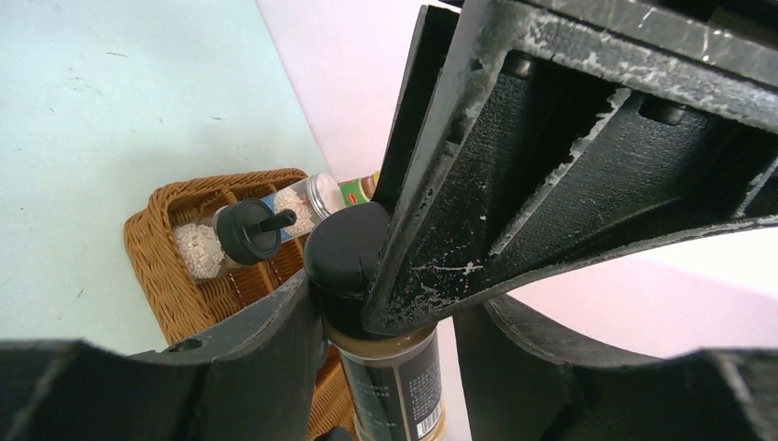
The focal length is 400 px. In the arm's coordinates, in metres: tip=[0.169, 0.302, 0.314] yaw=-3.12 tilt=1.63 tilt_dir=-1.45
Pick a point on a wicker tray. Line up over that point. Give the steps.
Wicker tray: pixel (190, 305)
Going straight down, the gripper lands: left of the image
Error right in the image ≈ 0.064 m
Error up in the image ≈ 0.107 m
Image right, in the arm's axes = (cos(yaw), sin(yaw)) = (cos(-3.12), sin(-3.12)) = (-1.000, -0.022)
Image up, in the arm's axes = (-sin(yaw), cos(yaw)) = (0.022, -1.000)
Move = error right × image right + error up × image up = 0.064 × (-1.000, -0.022) + 0.107 × (0.022, -1.000) = (-0.062, -0.108) m
Target = tip + move = (0.169, 0.302) + (-0.062, -0.108) = (0.107, 0.194) m
Length of the move = √((-0.062)² + (-0.108)²) = 0.125 m
Lined up before moving (within 0.02 m)? 0.125 ≥ 0.02, so no
